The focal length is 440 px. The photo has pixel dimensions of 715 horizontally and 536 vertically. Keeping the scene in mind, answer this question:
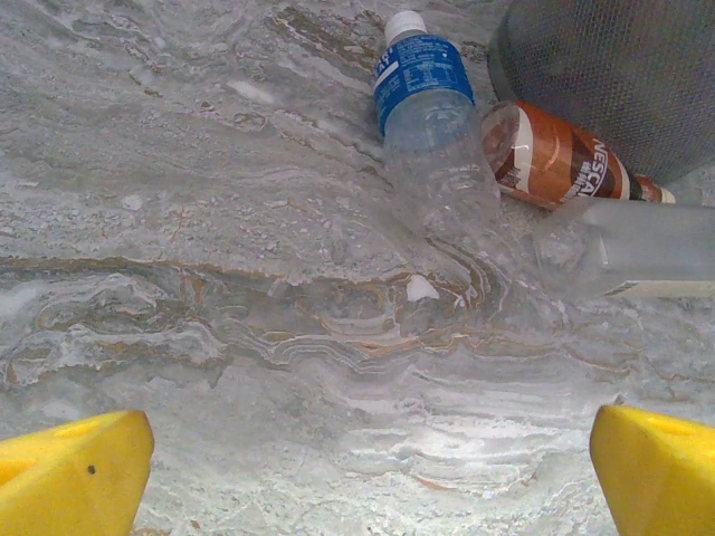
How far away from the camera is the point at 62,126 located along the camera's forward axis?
25.8cm

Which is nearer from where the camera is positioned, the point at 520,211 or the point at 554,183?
the point at 554,183

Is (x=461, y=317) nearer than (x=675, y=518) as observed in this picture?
No

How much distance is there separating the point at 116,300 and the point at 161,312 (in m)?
0.02

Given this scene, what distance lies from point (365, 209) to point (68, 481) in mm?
240

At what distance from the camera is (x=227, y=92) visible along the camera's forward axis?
29.8cm

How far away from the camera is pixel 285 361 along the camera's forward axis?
24.0 centimetres

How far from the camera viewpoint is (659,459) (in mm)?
72

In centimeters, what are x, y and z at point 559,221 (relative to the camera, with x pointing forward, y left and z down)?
(29.7, -13.4, -3.2)

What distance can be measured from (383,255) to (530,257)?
11.1 cm

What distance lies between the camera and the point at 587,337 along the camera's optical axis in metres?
0.30

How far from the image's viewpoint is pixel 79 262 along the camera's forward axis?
0.758 ft

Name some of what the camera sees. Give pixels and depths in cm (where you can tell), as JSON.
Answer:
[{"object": "blue-labelled bottle", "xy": [431, 111], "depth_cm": 26.3}, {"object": "brown bottle", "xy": [553, 162], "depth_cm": 27.9}, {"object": "bin", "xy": [627, 78], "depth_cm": 28.8}, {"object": "clear bottle", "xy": [638, 246]}]

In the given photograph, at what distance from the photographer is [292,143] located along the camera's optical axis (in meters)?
0.30

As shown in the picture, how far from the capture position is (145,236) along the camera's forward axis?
0.807 feet

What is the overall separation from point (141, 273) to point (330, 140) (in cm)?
15.1

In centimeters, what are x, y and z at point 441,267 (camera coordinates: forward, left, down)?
(29.0, -5.2, -0.1)

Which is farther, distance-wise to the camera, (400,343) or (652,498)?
(400,343)
